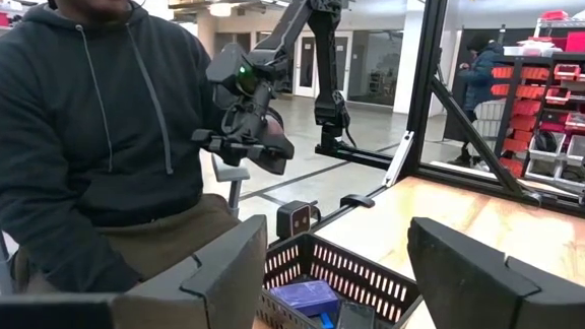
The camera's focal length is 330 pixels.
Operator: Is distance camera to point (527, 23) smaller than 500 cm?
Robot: Yes.
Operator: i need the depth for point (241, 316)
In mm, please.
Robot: 78 mm.
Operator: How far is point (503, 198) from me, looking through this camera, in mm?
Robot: 659 mm.
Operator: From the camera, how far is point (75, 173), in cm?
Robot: 45.7 cm.
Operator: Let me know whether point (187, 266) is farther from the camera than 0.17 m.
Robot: No.
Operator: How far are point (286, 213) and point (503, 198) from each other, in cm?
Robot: 48.7 cm.
